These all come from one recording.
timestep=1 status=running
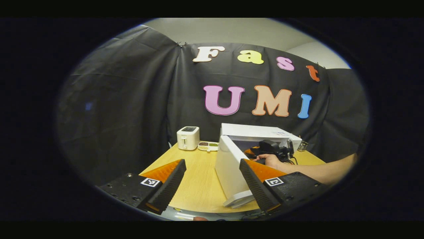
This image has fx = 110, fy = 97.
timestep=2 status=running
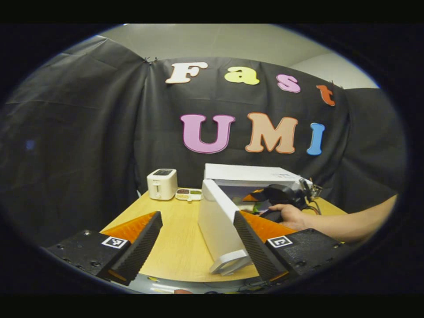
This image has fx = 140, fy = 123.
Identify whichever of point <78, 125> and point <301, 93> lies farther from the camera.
point <301, 93>
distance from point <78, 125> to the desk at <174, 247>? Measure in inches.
27.8 inches
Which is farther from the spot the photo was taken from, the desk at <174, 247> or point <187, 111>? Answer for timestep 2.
point <187, 111>
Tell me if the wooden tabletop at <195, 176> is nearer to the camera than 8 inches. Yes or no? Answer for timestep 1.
no
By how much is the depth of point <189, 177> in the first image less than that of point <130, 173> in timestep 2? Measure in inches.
13.5 inches
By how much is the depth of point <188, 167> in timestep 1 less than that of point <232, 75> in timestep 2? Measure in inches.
7.4 inches
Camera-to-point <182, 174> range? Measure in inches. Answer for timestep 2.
32.3 inches
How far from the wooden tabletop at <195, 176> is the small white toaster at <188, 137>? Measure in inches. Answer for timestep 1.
10.9 inches
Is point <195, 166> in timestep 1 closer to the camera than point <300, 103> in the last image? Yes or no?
yes
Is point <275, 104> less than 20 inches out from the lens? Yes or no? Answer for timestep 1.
no
